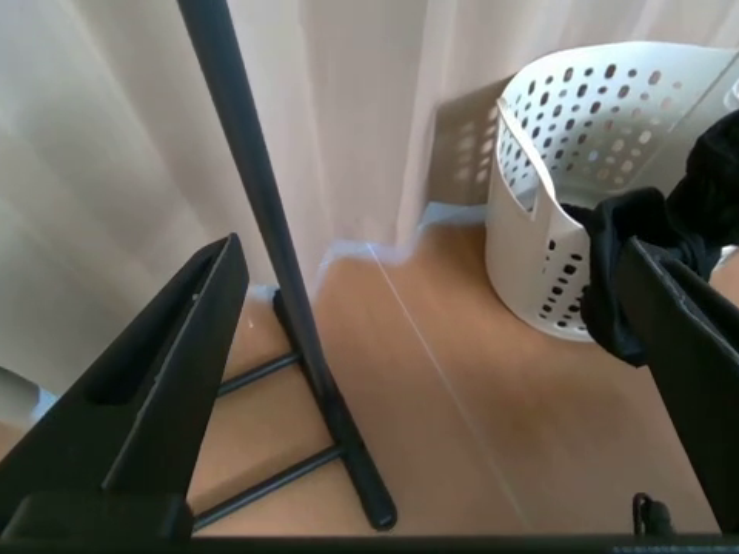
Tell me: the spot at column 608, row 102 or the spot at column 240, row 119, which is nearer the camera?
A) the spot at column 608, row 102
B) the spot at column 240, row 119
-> B)
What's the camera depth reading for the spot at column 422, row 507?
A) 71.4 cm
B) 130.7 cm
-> A)
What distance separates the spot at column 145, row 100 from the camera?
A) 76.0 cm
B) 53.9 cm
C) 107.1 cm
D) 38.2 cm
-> B)
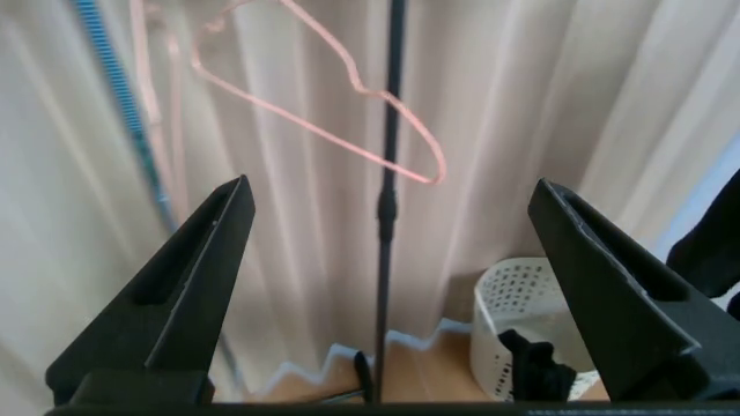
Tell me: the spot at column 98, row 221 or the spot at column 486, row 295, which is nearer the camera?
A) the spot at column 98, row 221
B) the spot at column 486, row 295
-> A)
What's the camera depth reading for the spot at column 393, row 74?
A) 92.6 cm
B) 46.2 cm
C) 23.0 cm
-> B)
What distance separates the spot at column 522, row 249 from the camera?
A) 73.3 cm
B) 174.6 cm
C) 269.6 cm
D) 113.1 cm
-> D)
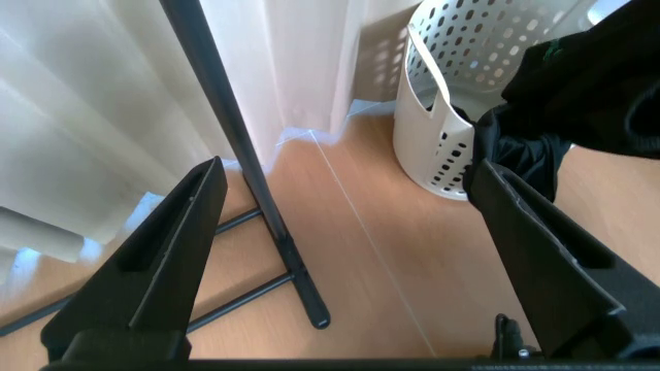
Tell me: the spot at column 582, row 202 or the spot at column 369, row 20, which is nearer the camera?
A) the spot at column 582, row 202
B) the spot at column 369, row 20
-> B)
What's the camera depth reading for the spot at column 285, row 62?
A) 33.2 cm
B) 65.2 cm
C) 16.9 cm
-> B)
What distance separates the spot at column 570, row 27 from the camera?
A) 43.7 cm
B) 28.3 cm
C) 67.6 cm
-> C)
